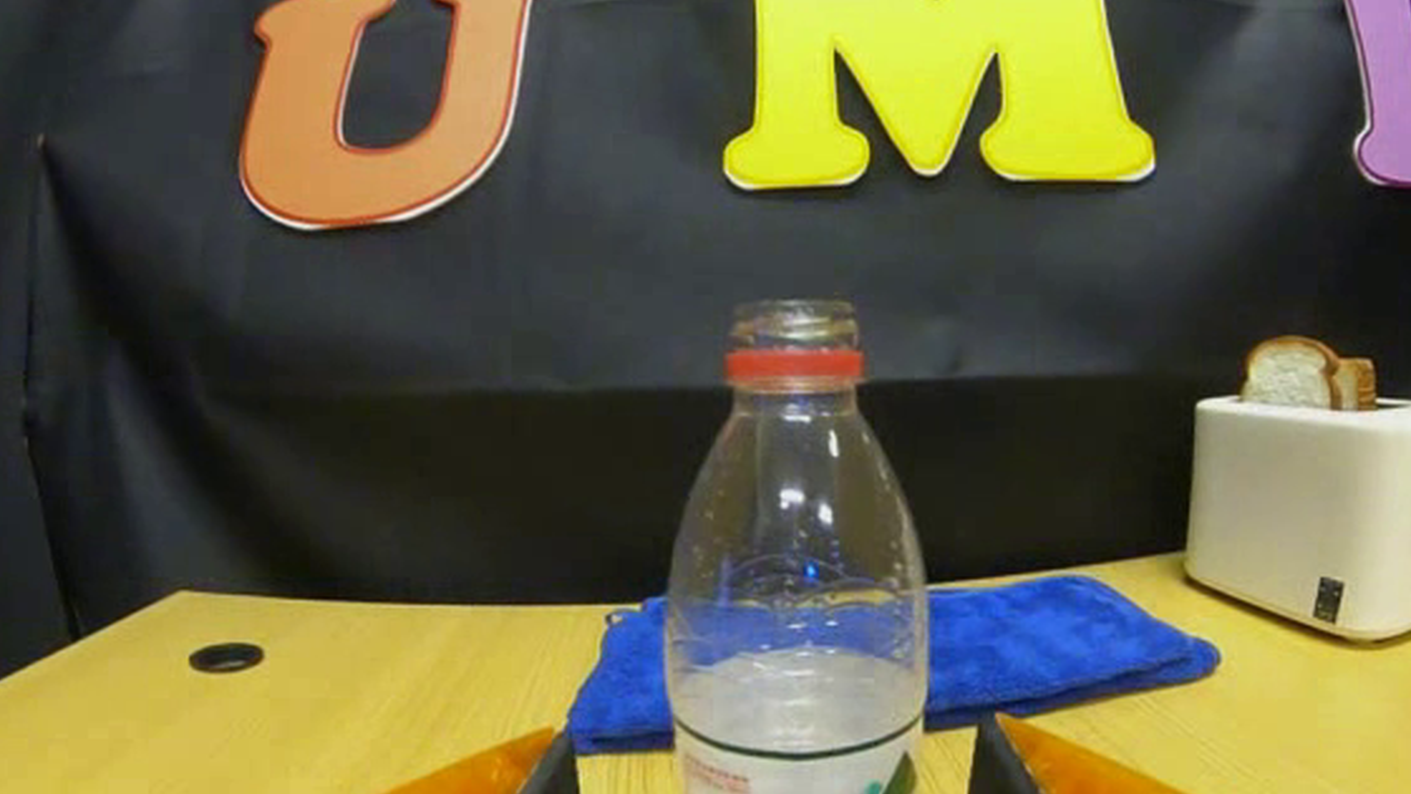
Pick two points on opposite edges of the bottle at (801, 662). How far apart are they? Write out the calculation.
Physical span ~ 5.2 cm
Edge pixels: (663, 662), (925, 662)
Apparent span = 925 - 663 = 262 px
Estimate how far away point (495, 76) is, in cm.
53.2
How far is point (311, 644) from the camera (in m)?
0.428
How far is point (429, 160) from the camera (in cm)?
52.5
